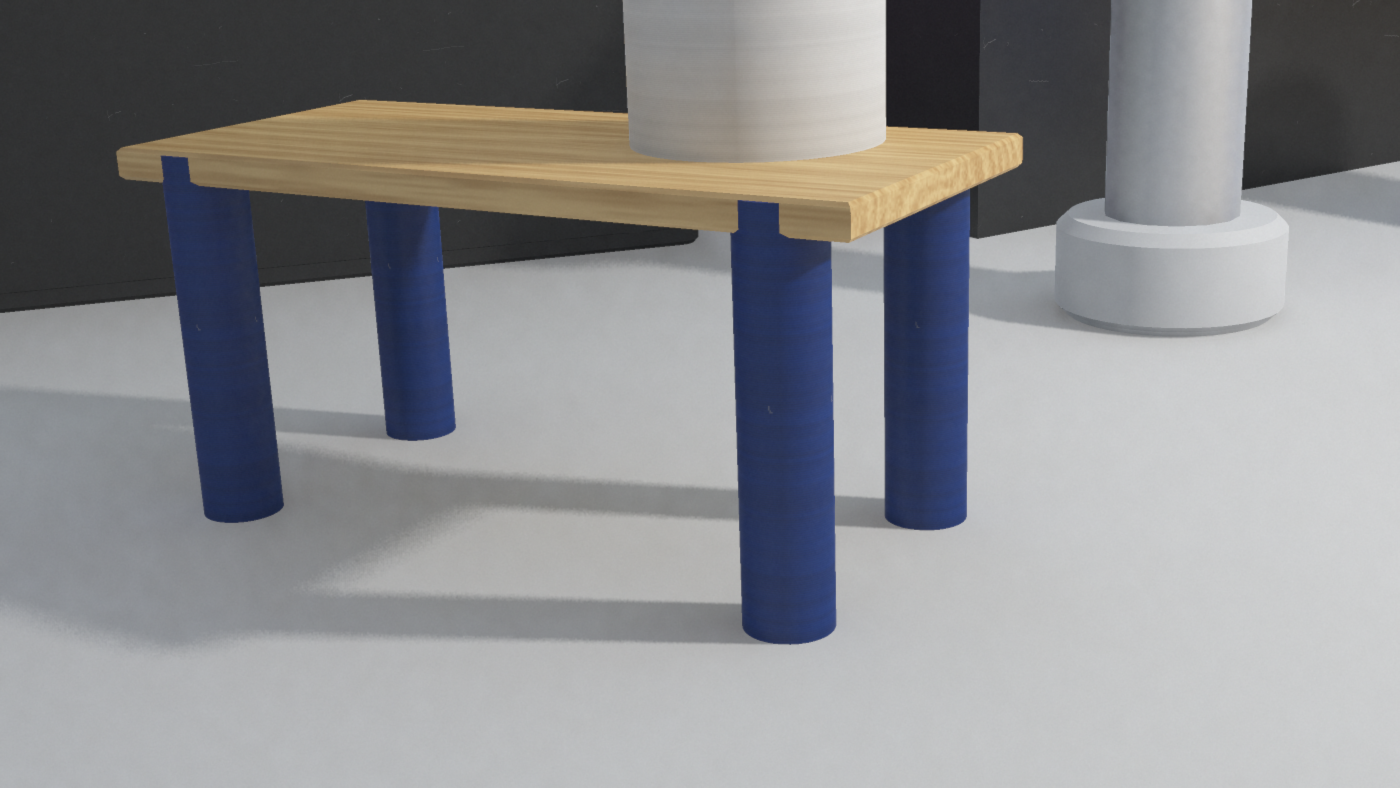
Prompt: Can you see whether point [1194, 411] or point [674, 120] is farther from the camera?
Response: Point [1194, 411]

Prompt: What's the additional depth of point [467, 111] compared with point [647, 179]? Round it.
Response: About 11 cm

Prompt: How far away does point [974, 320] sit from the point where this was shot? Round it.
Response: About 62 cm

